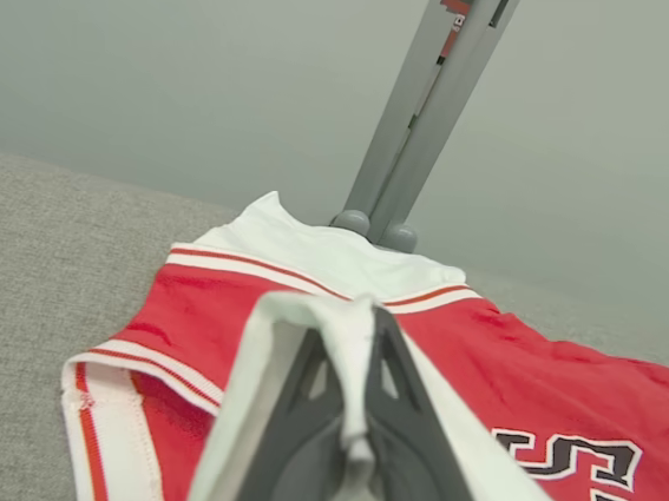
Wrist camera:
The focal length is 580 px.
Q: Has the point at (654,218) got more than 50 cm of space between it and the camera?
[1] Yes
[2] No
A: [1]
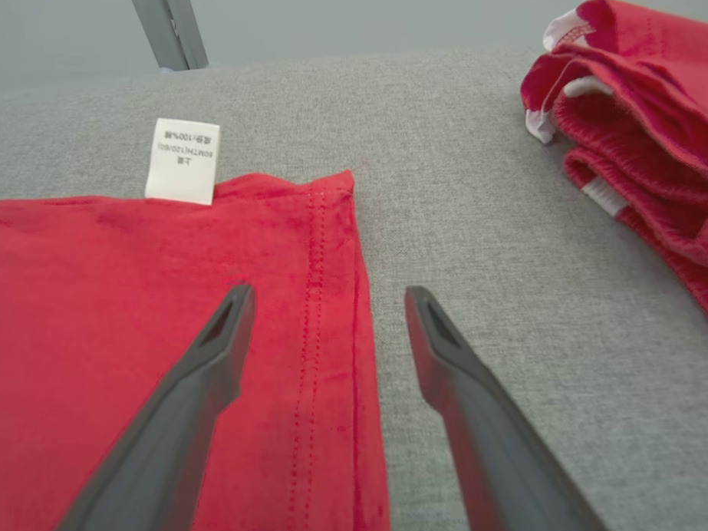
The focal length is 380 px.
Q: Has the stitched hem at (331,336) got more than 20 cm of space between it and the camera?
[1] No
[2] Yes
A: [1]
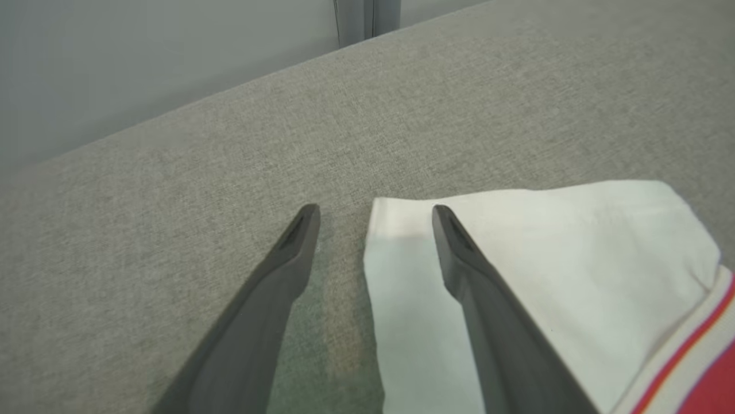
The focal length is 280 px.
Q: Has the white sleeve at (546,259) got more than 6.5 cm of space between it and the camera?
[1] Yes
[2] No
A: [1]
